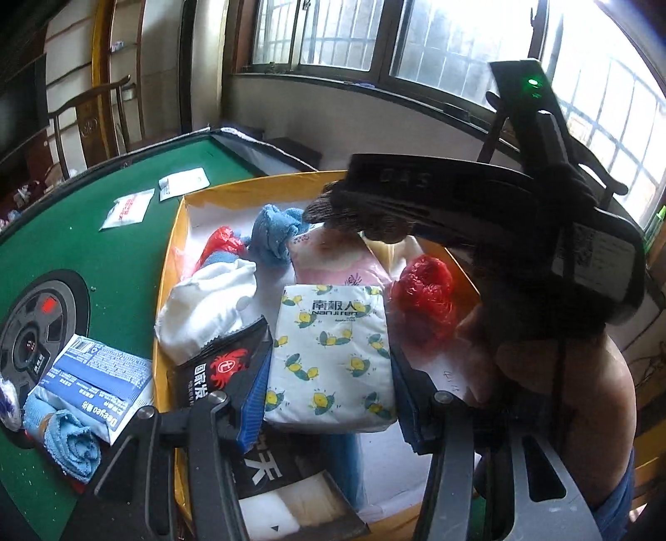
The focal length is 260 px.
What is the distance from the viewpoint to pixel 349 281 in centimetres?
17.2

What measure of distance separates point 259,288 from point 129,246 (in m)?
0.185

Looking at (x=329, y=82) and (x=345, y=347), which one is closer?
(x=345, y=347)

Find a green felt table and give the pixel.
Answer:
(104, 257)

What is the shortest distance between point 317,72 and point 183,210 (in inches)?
55.71

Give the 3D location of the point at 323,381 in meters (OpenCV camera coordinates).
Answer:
(-0.003, 0.042, 0.101)

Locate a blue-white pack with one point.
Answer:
(96, 383)

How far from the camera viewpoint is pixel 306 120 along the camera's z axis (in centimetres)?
120.4

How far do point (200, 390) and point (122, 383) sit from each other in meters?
0.090

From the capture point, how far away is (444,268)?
195 millimetres

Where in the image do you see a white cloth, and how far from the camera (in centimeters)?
[208, 304], 15.0 centimeters

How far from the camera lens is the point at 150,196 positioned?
306 mm

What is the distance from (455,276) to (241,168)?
36.2cm

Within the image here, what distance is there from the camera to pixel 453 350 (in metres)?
0.185

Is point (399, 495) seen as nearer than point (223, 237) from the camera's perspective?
Yes

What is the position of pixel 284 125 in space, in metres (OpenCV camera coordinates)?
(-0.277, -0.956, 1.351)

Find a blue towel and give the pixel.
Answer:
[71, 440]

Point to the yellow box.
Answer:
(170, 257)

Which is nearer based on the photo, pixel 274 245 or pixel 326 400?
pixel 326 400

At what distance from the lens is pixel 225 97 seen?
1.554 metres

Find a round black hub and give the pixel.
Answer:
[37,328]

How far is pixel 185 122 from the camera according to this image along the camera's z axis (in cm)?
149.4

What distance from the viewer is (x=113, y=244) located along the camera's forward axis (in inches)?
9.17
